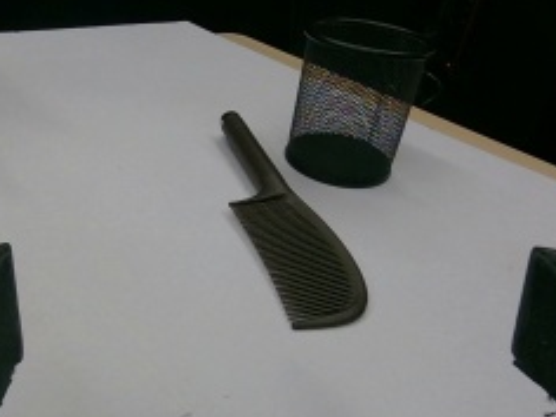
How far from the camera would you say pixel (385, 286) is?
Approximately 28.8 centimetres
Report the depth value at pixel (45, 45).
Approximately 54.3 centimetres
For this image, is pixel (533, 166) less than 80 centimetres away from the camera?
Yes
For this image, is pixel (17, 17) less than 85 centimetres away from the camera?
No
